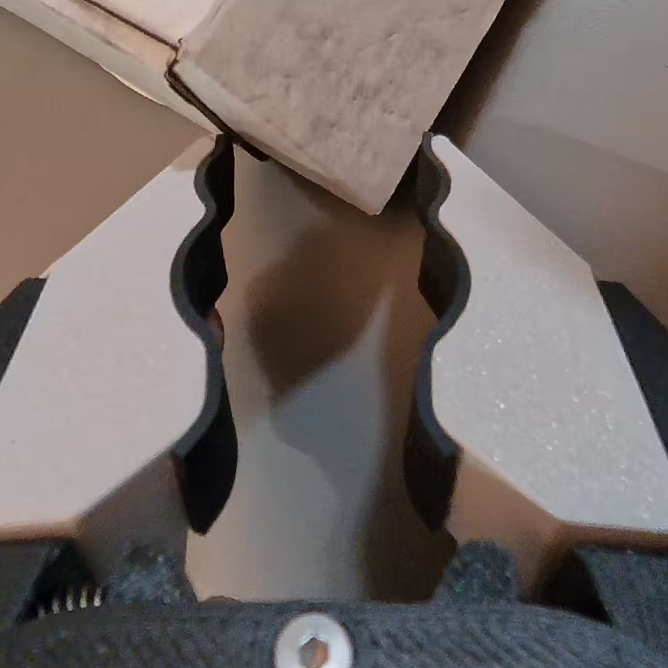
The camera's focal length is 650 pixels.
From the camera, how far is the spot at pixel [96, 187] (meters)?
Approximately 0.168 m
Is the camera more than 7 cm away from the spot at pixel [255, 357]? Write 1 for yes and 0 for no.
1
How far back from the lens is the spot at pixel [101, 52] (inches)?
Approximately 5.0 in
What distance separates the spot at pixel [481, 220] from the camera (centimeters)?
Approximately 10.5 cm
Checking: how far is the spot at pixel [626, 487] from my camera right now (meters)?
Approximately 0.071 m
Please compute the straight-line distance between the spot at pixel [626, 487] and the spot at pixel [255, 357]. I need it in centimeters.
Approximately 9.8 cm
